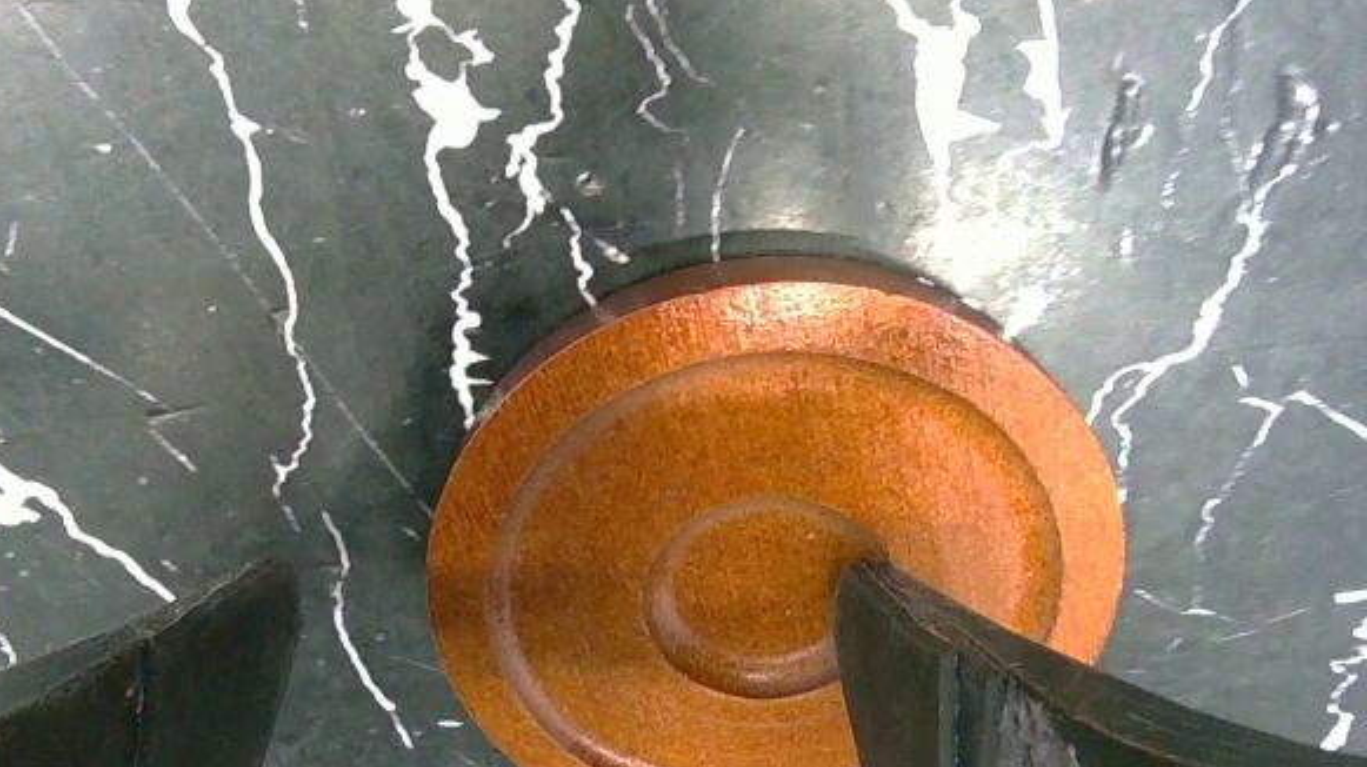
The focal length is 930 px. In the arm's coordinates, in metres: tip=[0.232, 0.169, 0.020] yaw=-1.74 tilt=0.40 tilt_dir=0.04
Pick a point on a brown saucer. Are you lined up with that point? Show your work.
Brown saucer: at (664, 495)
Spot straight below the gripper: (565, 578)
Gap right in the image ~ 0.015 m
Gap up in the image ~ 0.017 m
Image right, in the arm's axes = (cos(yaw), sin(yaw)) = (cos(-1.74), sin(-1.74)) = (-0.168, -0.986)
Image up, in the arm's axes = (-sin(yaw), cos(yaw)) = (0.986, -0.168)
Move = gap right * image right + gap up * image up = 0.015 * (-0.168, -0.986) + 0.017 * (0.986, -0.168) = (0.014, -0.018) m
New position = tip + move = (0.232, 0.169) + (0.014, -0.018) = (0.246, 0.151) m
Distance to move = sqrt(0.014**2 + (-0.018)**2) = 0.023 m
Lined up (within 0.02 m)? 0.023 >= 0.02, so no
